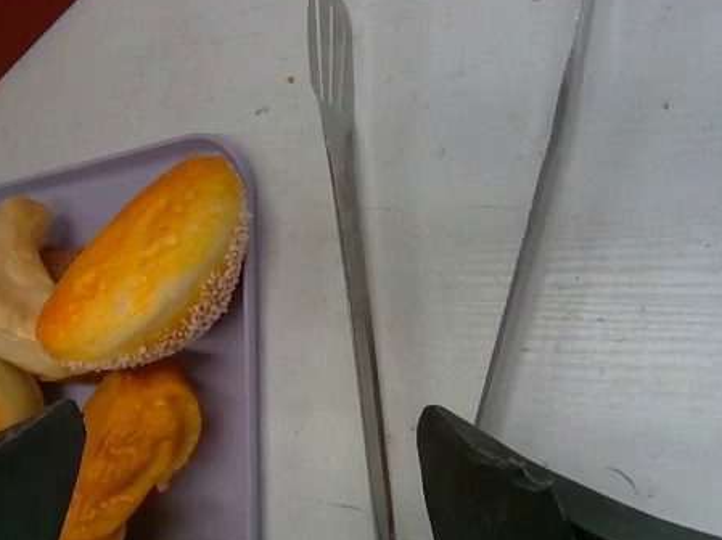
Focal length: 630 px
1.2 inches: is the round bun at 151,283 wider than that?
yes
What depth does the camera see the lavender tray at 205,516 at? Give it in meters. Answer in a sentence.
Looking through the camera, the lavender tray at 205,516 is about 0.311 meters away.
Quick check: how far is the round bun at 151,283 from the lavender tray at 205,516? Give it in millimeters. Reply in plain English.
Straight-line distance, the round bun at 151,283 to the lavender tray at 205,516: 122 millimeters.
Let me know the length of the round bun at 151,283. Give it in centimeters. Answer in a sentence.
The true length of the round bun at 151,283, not its pixel size, is 10.8 centimeters.
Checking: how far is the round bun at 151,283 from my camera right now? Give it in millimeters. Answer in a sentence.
The round bun at 151,283 is at a depth of 260 millimeters.
